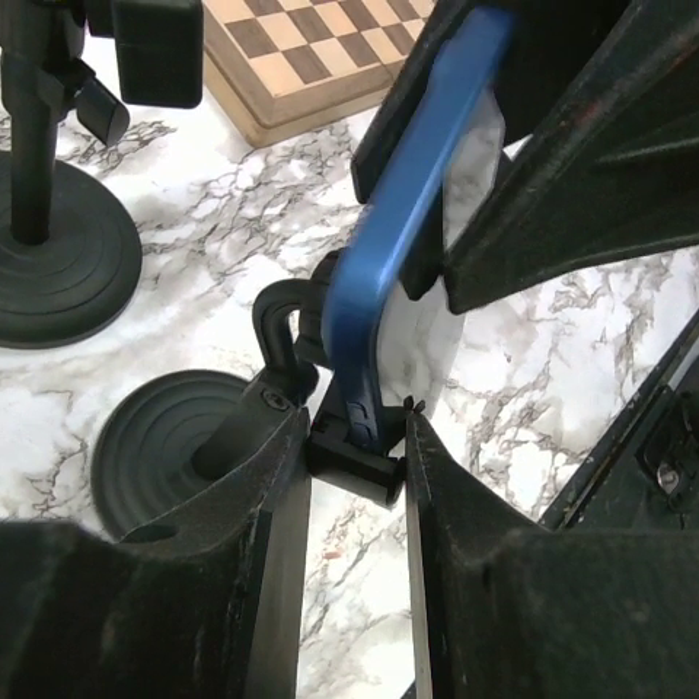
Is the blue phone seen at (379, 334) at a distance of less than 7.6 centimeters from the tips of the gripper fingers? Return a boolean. True
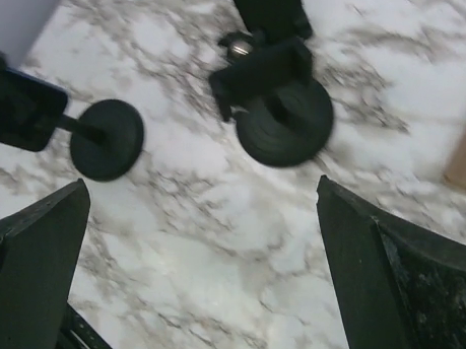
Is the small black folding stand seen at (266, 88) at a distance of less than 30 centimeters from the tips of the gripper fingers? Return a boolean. True
